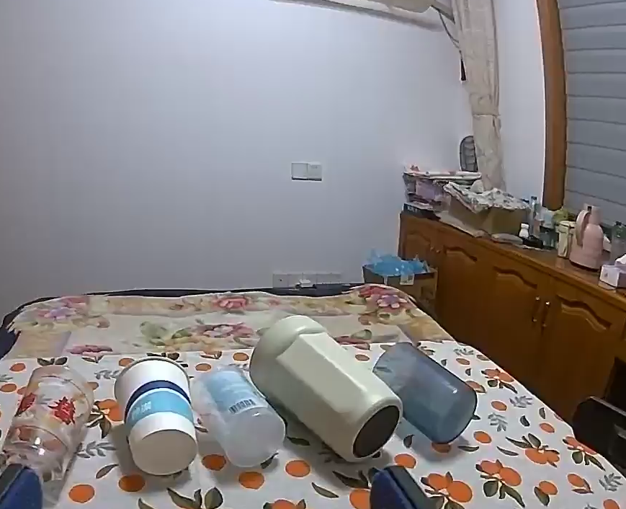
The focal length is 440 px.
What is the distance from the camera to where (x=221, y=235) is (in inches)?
90.84

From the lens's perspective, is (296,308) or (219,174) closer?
(296,308)

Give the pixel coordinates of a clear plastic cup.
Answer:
(238,417)

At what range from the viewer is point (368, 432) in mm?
341

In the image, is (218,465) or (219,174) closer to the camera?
(218,465)

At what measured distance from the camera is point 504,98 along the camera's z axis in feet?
7.342

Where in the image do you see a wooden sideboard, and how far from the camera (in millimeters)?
(536,295), 1599 millimeters

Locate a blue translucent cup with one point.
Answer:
[426, 392]

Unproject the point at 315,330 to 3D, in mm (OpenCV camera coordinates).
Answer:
(3, 71, 415)

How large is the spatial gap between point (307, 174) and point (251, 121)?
411 mm

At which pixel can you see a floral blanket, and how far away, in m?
(212, 316), 1.357 m

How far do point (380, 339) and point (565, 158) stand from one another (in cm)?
149.1

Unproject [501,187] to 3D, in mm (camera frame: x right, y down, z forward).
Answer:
(1053, -408, 2289)

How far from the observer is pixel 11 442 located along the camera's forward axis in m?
0.241

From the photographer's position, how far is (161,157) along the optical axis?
2115 mm

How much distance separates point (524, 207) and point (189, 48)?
1.789m

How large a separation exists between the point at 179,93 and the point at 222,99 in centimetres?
21.6

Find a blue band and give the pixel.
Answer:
[155,415]

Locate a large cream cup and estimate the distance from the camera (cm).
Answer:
(327,396), 34.9 cm

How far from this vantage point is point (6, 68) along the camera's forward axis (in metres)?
1.723

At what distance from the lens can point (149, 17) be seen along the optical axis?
6.346ft

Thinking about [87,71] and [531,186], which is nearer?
[87,71]

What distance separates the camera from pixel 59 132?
1904 mm
